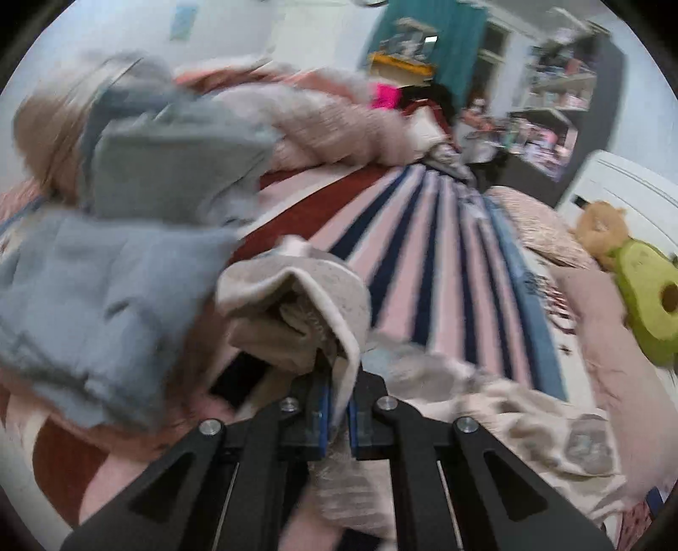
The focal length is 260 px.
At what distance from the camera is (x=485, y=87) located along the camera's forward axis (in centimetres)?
181.8

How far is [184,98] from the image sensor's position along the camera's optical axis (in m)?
0.25

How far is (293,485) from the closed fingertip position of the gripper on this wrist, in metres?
0.11

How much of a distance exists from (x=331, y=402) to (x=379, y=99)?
9.095ft

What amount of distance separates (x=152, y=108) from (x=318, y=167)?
507 mm

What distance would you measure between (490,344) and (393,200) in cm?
43.4

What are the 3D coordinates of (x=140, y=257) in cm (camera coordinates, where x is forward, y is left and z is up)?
(12.4, 11.9, 1.7)

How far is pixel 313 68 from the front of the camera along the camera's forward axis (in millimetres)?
546

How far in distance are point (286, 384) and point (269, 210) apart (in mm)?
310

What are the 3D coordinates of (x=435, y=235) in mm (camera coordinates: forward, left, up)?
(529, -214, 109)

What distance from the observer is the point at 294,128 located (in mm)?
520

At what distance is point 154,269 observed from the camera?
12.5cm

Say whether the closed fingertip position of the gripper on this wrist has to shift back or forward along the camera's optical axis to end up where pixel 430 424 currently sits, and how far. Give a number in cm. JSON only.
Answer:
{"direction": "back", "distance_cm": 6.3}

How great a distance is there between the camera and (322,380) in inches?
3.58

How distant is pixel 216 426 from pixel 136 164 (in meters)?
0.30

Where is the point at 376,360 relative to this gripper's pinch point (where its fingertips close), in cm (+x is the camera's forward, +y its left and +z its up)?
(11.3, -3.9, -3.8)

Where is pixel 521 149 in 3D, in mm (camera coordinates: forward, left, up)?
(1072, -1075, 787)

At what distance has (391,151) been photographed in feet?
2.54

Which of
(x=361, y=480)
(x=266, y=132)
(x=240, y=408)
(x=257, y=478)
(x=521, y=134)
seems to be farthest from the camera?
(x=521, y=134)

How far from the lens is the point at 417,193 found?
0.73 meters

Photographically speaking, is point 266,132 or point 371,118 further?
point 371,118

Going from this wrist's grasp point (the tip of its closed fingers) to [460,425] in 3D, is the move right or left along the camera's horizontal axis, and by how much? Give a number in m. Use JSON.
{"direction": "right", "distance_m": 0.037}

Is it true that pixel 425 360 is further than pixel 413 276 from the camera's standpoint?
No

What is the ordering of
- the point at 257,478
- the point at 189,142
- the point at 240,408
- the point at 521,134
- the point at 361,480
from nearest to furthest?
the point at 257,478, the point at 361,480, the point at 240,408, the point at 189,142, the point at 521,134

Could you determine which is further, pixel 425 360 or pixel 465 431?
pixel 425 360

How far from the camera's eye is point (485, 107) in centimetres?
194.7

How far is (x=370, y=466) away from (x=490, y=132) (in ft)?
9.45
